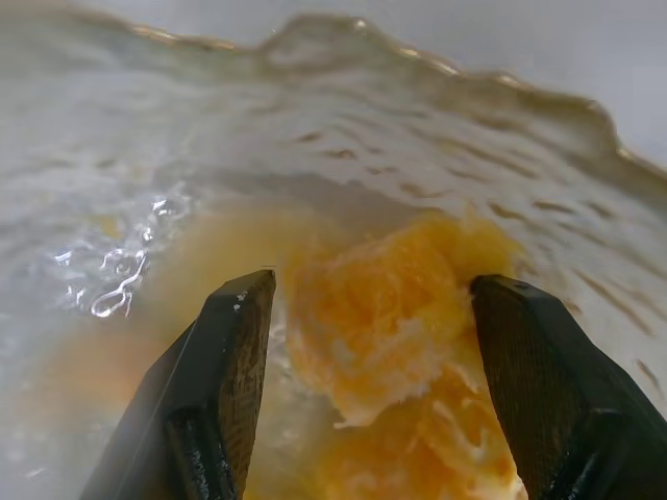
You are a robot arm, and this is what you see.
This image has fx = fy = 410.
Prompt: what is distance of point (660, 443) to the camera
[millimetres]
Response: Roughly 56 mm.

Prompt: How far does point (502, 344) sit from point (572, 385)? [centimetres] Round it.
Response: Around 2 cm.

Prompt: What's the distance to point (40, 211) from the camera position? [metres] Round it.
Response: 0.12 m or so.

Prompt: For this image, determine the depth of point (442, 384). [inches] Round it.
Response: The camera is 4 in from point (442, 384).

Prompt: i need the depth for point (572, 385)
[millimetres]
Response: I'd estimate 62 mm.

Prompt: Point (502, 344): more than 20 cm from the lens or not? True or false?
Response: false

